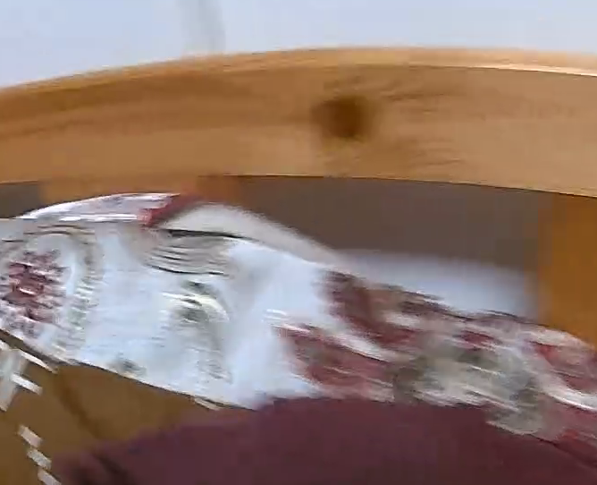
Of the surface at x=54, y=112 and the surface at x=340, y=344, which is a longer way from the camera? Reply in plain English. Answer: Comparing how far the surface at x=54, y=112 and the surface at x=340, y=344 are from the camera, the farther is the surface at x=54, y=112.
Of the surface at x=494, y=154 and the surface at x=431, y=7, which is a longer way from the camera? Reply in plain English. Answer: Comparing how far the surface at x=494, y=154 and the surface at x=431, y=7 are from the camera, the farther is the surface at x=431, y=7.
Of the surface at x=351, y=90 and the surface at x=239, y=191, which is a longer way from the camera? Reply in plain English. Answer: Comparing how far the surface at x=351, y=90 and the surface at x=239, y=191 are from the camera, the farther is the surface at x=239, y=191.
dist the surface at x=351, y=90 to the surface at x=340, y=344? Round it. Reply in plain English. Answer: Taking depth into account, the surface at x=351, y=90 and the surface at x=340, y=344 are 10 centimetres apart.
I want to know how far the surface at x=29, y=131 is from the camera. Round it. Reply in plain English. Answer: The depth of the surface at x=29, y=131 is 33 centimetres.
The surface at x=494, y=154 from the surface at x=431, y=7, distance? Round it. Reply in plain English. Answer: The actual distance between the surface at x=494, y=154 and the surface at x=431, y=7 is close to 9 centimetres.
